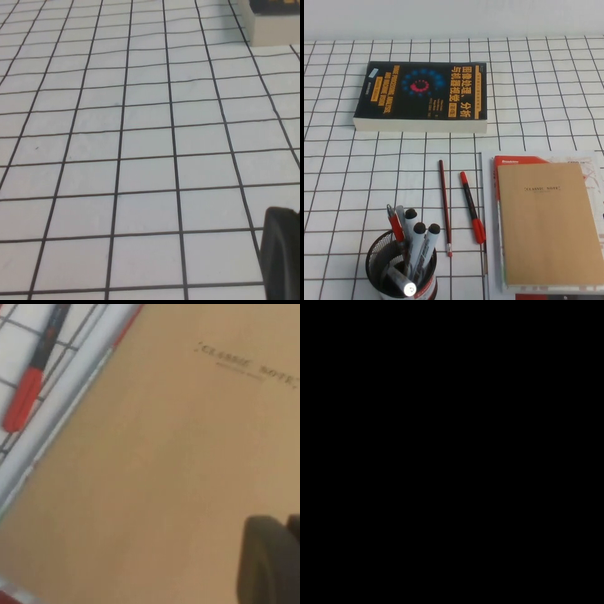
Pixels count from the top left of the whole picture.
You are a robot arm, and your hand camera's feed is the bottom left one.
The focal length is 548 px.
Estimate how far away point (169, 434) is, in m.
0.30
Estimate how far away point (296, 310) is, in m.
0.32
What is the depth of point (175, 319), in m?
0.33
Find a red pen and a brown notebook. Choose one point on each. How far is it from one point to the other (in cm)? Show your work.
Red pen: at (47, 341), depth ≈ 35.2 cm
Brown notebook: at (170, 436), depth ≈ 29.6 cm
Difference in the image plane ≈ 9.3 cm
Depth difference = 35.2 − 29.6 = 5.6 cm
Straight-line distance = √(difference in the image plane² + depth difference²) = √(9.3² + 5.6²) = 10.9 cm
